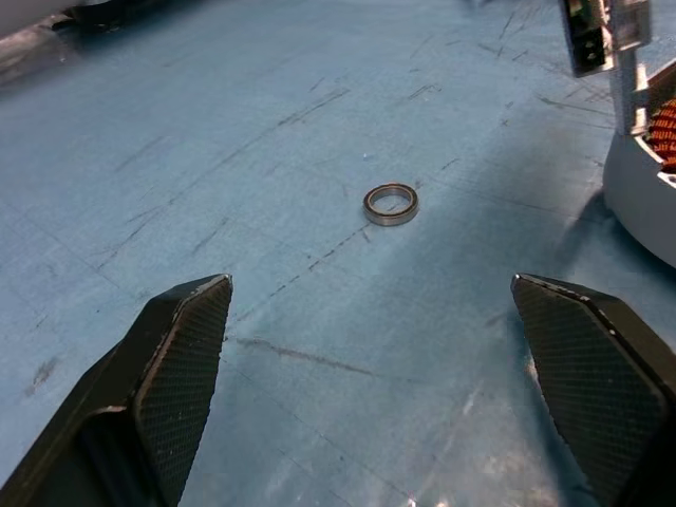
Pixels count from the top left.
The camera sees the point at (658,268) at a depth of 11.6 centimeters.
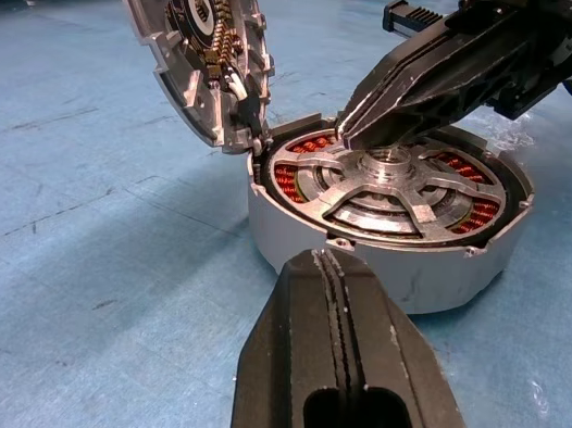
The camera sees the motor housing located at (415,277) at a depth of 11.5 centimeters.
